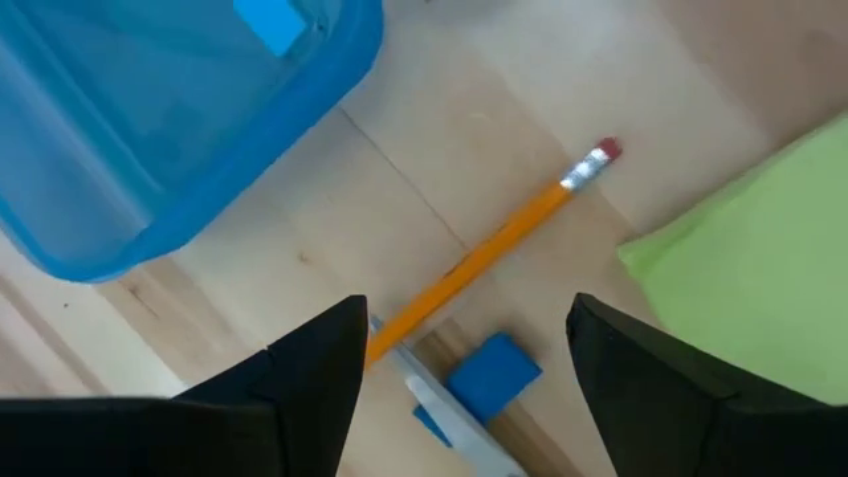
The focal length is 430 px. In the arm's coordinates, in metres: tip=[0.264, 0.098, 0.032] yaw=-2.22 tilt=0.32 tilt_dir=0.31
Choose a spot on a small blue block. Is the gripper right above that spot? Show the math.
Small blue block: at (490, 378)
Spot straight below the gripper: (489, 276)
Gap right in the image ≈ 0.002 m
Gap up in the image ≈ -0.035 m
Image right, in the arm's axes = (cos(yaw), sin(yaw)) = (cos(-2.22), sin(-2.22)) = (-0.605, -0.797)
Image up, in the arm's axes = (-sin(yaw), cos(yaw)) = (0.797, -0.605)
Move = gap right × image right + gap up × image up = 0.002 × (-0.605, -0.797) + (-0.035) × (0.797, -0.605) = (-0.029, 0.020) m
Goal = tip + move = (0.264, 0.098) + (-0.029, 0.020) = (0.235, 0.118) m
Length of the move = √((-0.029)² + 0.020²) = 0.035 m
Lined up (within 0.02 m)? 0.035 ≥ 0.02, so no
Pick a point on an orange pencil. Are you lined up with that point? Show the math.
Orange pencil: at (522, 223)
Spot straight below the gripper: (489, 276)
Gap right in the image ≈ 0.010 m
Gap up in the image ≈ 0.019 m
Image right, in the arm's axes = (cos(yaw), sin(yaw)) = (cos(-2.22), sin(-2.22)) = (-0.605, -0.797)
Image up, in the arm's axes = (-sin(yaw), cos(yaw)) = (0.797, -0.605)
Move = gap right × image right + gap up × image up = 0.010 × (-0.605, -0.797) + 0.019 × (0.797, -0.605) = (0.009, -0.019) m
Goal = tip + move = (0.264, 0.098) + (0.009, -0.019) = (0.273, 0.079) m
Length of the move = √(0.009² + (-0.019)²) = 0.021 m
Lined up (within 0.02 m)? 0.021 ≥ 0.02, so no
